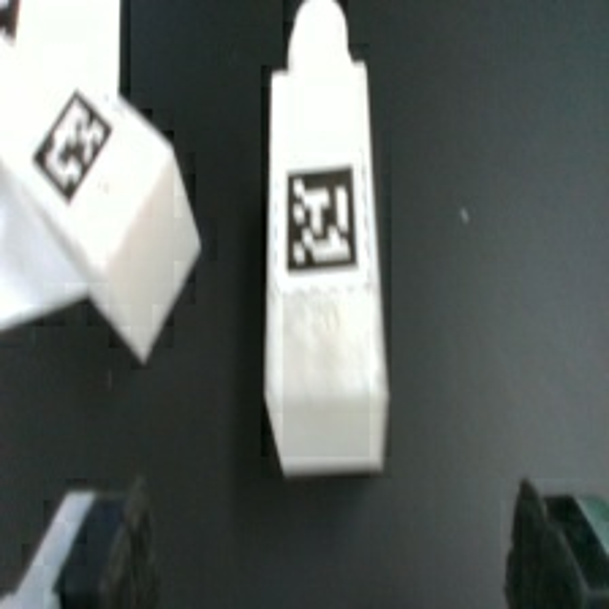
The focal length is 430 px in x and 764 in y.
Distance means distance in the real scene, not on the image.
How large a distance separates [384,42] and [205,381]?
109mm

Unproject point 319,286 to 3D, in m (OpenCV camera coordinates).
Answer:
(0.003, -0.002, 0.119)

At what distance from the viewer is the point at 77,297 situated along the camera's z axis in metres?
0.16

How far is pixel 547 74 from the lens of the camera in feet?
0.56

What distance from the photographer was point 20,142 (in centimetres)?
14.5

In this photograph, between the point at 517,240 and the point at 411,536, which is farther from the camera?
the point at 517,240

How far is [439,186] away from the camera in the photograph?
160 mm

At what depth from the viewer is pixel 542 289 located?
145 millimetres

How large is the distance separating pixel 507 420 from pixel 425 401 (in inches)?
0.96

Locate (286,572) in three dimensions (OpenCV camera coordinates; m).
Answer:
(-0.006, 0.045, 0.126)

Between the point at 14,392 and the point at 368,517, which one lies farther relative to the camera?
the point at 14,392

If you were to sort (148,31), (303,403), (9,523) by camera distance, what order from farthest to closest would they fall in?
(148,31), (9,523), (303,403)

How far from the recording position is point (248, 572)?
12.7 centimetres

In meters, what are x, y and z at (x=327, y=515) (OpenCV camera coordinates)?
(0.006, 0.037, 0.130)

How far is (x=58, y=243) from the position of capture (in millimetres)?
161

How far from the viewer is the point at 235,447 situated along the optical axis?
0.455 feet

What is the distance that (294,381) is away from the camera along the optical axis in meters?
0.11

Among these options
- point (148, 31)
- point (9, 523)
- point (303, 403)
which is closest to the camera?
point (303, 403)

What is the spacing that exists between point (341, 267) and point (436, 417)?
43 mm

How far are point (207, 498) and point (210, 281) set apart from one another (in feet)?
0.15

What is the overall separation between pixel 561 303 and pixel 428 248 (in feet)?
0.14

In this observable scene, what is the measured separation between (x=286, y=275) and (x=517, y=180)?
0.09 meters

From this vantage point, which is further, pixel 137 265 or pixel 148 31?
pixel 148 31
